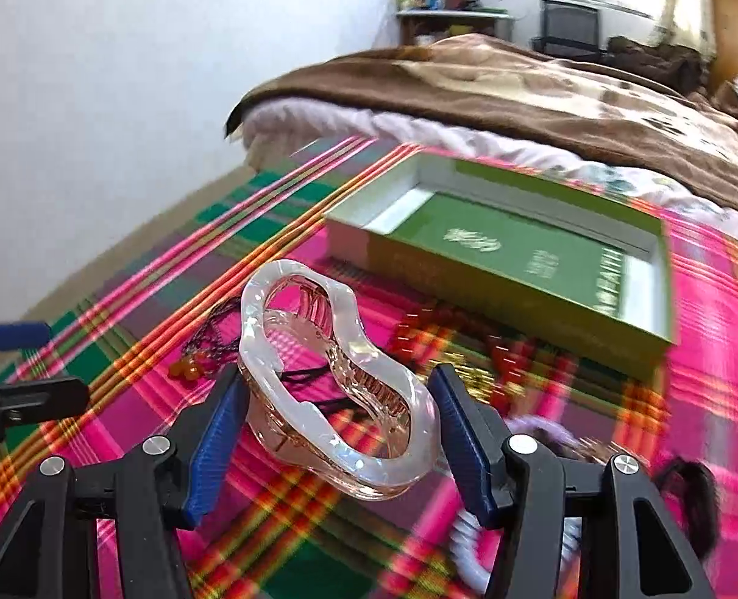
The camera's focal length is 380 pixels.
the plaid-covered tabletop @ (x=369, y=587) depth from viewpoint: 119mm
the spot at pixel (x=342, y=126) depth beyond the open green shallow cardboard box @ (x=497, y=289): 449mm
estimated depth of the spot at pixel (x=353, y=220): 284mm
